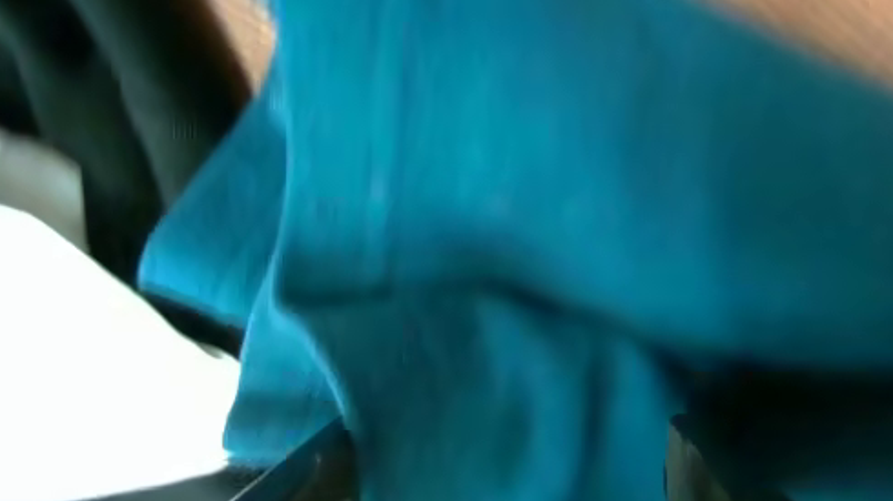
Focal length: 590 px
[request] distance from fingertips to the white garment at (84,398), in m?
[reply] approx 0.120 m
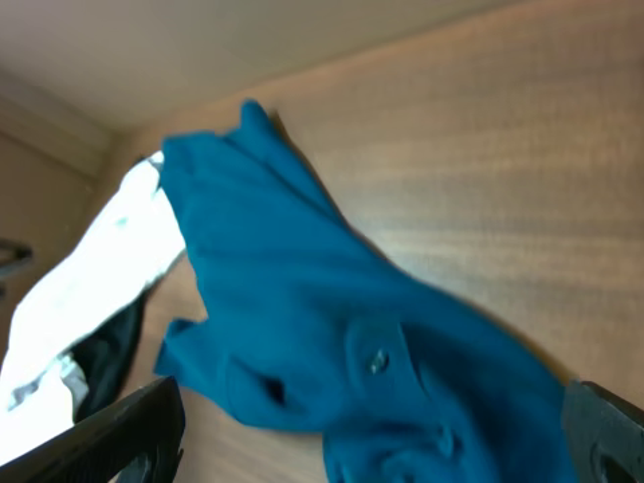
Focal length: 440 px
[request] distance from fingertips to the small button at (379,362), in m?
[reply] approx 0.134 m
